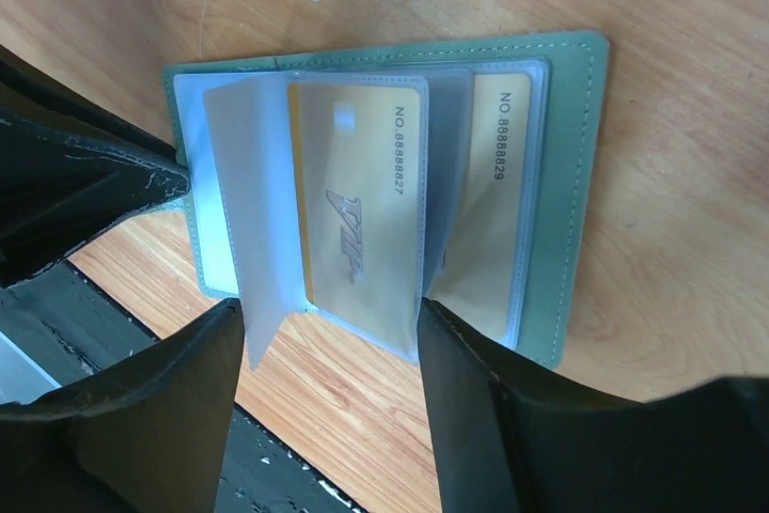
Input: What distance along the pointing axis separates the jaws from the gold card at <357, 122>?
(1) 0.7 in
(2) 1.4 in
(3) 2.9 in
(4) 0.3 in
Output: 2
